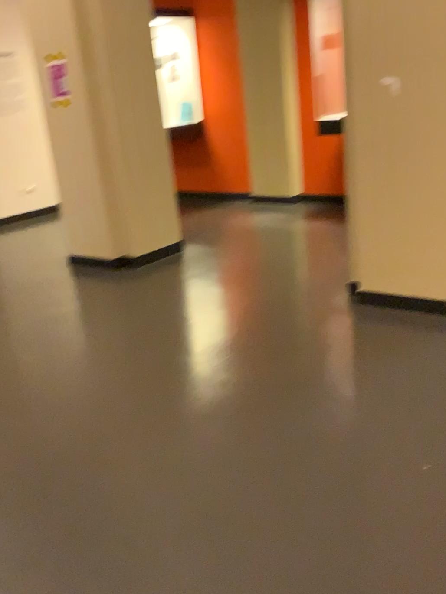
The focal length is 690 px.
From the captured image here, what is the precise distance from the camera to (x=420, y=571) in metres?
1.98

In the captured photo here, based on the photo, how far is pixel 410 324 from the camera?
3818 millimetres

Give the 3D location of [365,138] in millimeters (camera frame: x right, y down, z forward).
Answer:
(783, -872, 3817)

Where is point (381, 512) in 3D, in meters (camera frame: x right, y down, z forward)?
(0.51, 0.70, 2.26)

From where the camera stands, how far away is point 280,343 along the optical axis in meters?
3.74

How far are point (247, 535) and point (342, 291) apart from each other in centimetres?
249

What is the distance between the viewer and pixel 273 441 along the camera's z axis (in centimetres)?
276

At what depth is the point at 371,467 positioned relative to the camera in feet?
8.25

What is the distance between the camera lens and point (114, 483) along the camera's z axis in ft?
8.45

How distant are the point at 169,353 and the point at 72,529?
1.51 m

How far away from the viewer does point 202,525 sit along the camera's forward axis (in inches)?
90.0

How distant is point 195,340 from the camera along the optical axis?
12.8ft

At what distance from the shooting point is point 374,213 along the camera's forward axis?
3912 millimetres

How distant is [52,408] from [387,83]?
7.78ft

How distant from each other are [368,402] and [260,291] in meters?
1.77

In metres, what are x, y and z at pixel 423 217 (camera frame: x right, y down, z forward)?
(1.08, -0.43, 3.73)
